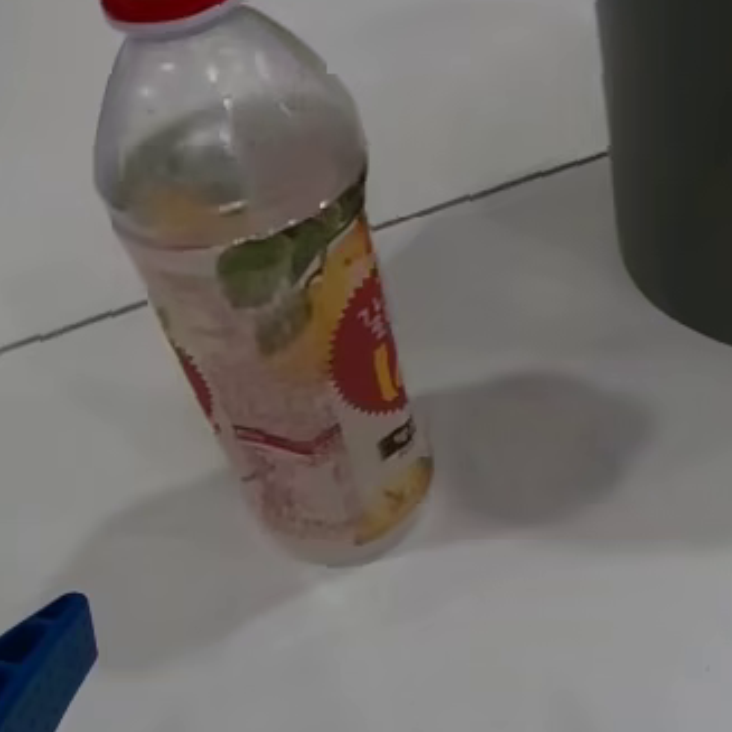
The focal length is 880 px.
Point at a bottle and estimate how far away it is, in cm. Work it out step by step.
Pixel: (238, 184)
Opposite edges: (136, 261), (367, 164)
Apparent size = sqrt((367 - 136)^2 + (261 - 164)^2) = 251 px
Actual size: about 6.2 cm
Distance = focal length * actual size / apparent size = 880 * 6.2 / 251 = 21.7 cm
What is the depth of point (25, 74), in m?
0.606
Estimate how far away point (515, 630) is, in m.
0.283
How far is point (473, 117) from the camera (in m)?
0.495
